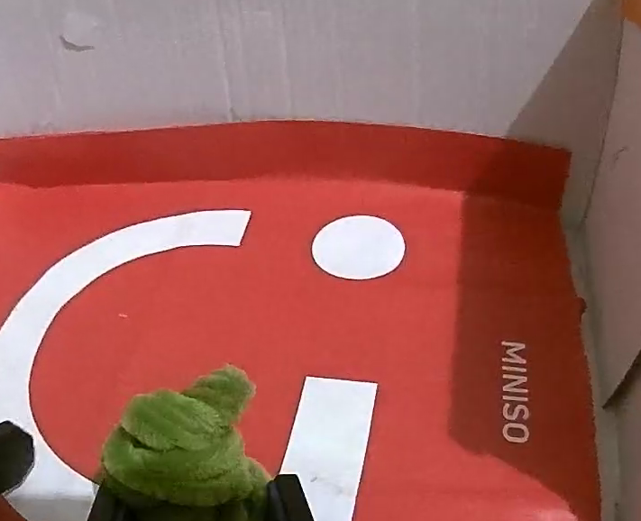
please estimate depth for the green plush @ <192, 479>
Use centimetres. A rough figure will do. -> I'd estimate 10 cm.
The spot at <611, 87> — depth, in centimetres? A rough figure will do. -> It's about 17 cm away.
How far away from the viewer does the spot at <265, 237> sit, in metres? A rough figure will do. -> Roughly 0.20 m.
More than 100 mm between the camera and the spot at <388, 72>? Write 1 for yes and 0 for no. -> 1
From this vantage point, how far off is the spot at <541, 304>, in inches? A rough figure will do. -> Close to 7 in.
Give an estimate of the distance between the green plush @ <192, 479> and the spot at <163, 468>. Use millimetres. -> Estimated: 6 mm.
